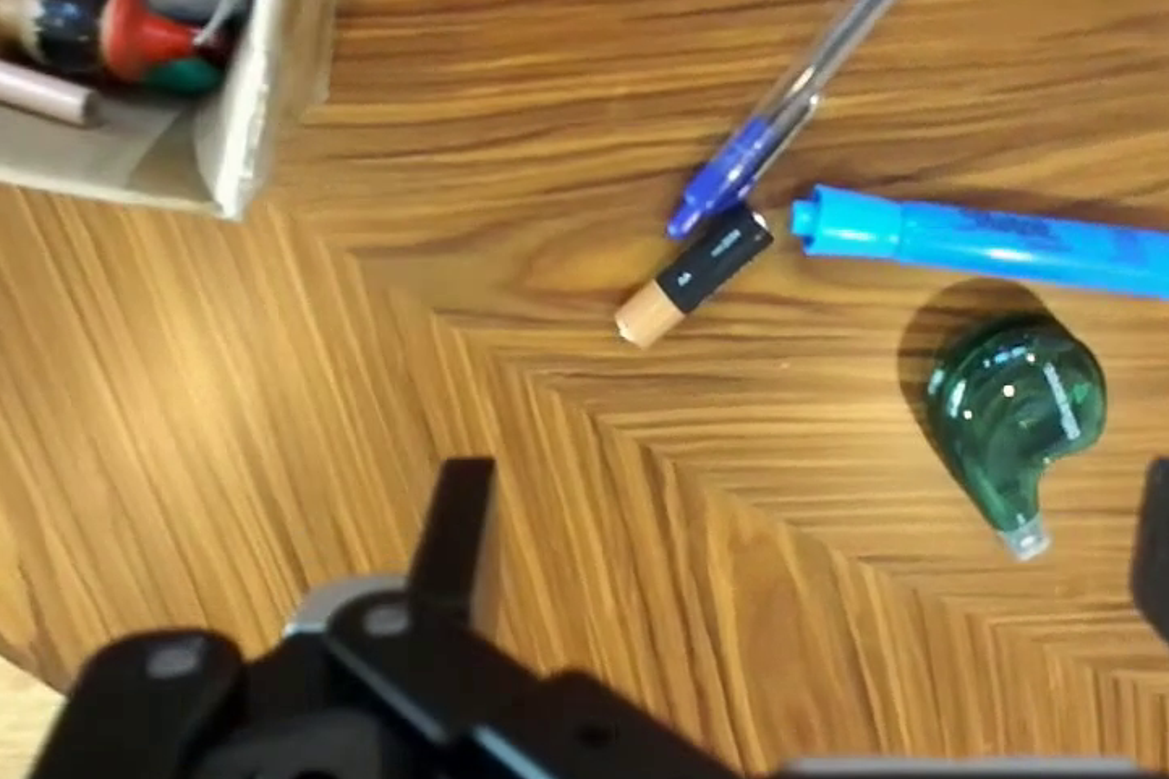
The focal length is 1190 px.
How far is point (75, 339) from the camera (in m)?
0.33
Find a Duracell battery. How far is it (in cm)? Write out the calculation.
Pixel: (729, 242)
Edge pixels: (620, 334), (760, 215)
Span in the image = sqrt((760 - 620)^2 + (334 - 215)^2) = 184 px
Physical span ≈ 5.2 cm
Depth = focal length * physical span / span in the image = 1190 * 5.2 / 184 = 33.6 cm
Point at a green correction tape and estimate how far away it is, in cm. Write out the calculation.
Pixel: (1017, 387)
Edge pixels: (955, 479), (1101, 371)
Span in the image = sqrt((1101 - 955)^2 + (479 - 371)^2) = 182 px
Physical span ≈ 5.2 cm
Depth = focal length * physical span / span in the image = 1190 * 5.2 / 182 = 34.0 cm
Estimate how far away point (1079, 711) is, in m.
0.42
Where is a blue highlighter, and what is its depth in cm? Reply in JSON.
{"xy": [852, 225], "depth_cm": 32.7}
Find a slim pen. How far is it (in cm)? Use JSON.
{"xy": [758, 140], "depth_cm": 32.6}
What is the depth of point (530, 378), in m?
0.35
